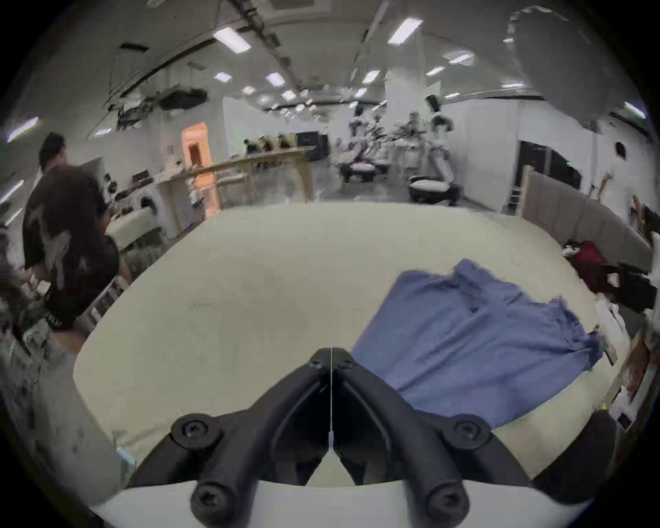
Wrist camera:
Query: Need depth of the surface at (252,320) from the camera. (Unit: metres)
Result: 0.363
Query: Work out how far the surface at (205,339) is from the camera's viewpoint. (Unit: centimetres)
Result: 31.8
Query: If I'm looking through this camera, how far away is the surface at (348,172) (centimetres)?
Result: 340.3
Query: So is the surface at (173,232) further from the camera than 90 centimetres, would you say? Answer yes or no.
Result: Yes.
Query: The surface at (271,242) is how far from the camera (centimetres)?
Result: 64.5
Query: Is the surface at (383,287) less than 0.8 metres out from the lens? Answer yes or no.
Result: Yes.
